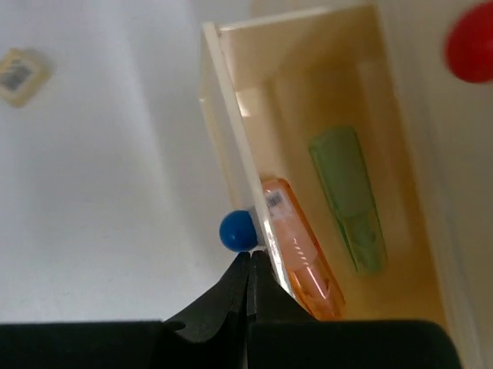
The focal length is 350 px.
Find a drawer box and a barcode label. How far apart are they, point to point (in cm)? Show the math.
Drawer box: at (289, 77), depth ≈ 19.5 cm
Barcode label: at (18, 72), depth ≈ 22.8 cm
Difference in the image plane ≈ 17.7 cm
Depth difference = 22.8 - 19.5 = 3.3 cm
Total distance = sqrt(difference in the image plane^2 + depth difference^2) = sqrt(17.7^2 + 3.3^2) = 18.0 cm
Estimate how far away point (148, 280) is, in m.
0.26
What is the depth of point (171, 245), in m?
0.26
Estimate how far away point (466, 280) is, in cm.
12.0
